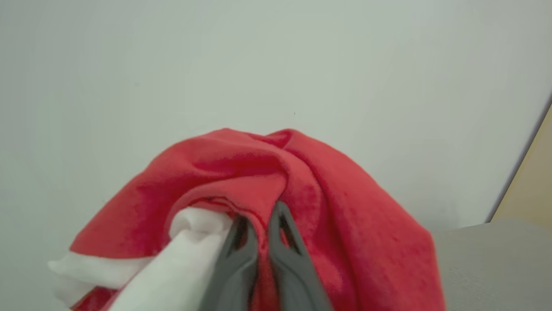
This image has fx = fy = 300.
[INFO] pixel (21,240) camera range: 49.7 cm
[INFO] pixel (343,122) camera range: 84.1 cm
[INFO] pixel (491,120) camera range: 125.7 cm
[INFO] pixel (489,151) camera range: 135.4 cm
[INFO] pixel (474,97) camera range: 112.5 cm
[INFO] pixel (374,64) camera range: 83.2 cm
